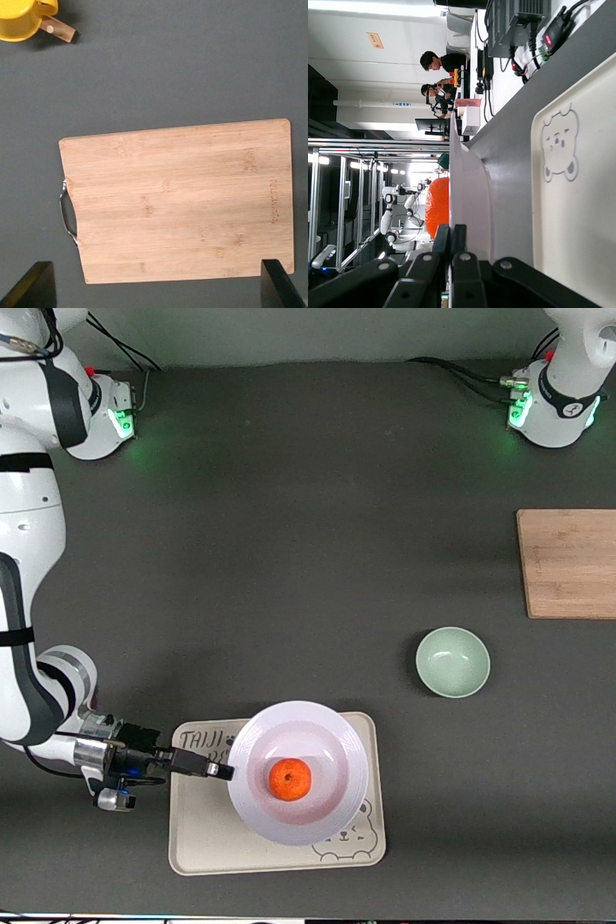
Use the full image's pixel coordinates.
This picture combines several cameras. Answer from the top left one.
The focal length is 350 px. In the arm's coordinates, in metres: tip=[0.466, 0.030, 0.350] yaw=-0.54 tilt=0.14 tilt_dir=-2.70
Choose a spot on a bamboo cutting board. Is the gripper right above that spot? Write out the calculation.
Bamboo cutting board: at (179, 200)
Going straight down, the gripper lands at: (193, 143)
Gap right in the image ≈ -0.023 m
Gap up in the image ≈ -0.086 m
Image right, in the arm's axes = (cos(yaw), sin(yaw)) = (cos(-0.54), sin(-0.54)) = (0.858, -0.514)
Image up, in the arm's axes = (-sin(yaw), cos(yaw)) = (0.514, 0.858)
Move = gap right × image right + gap up × image up = -0.023 × (0.858, -0.514) + (-0.086) × (0.514, 0.858) = (-0.064, -0.062) m
Target = tip + move = (0.466, 0.030) + (-0.064, -0.062) = (0.402, -0.032) m
Length of the move = √((-0.064)² + (-0.062)²) = 0.089 m
Lined up (within 0.02 m)? 0.089 ≥ 0.02, so no
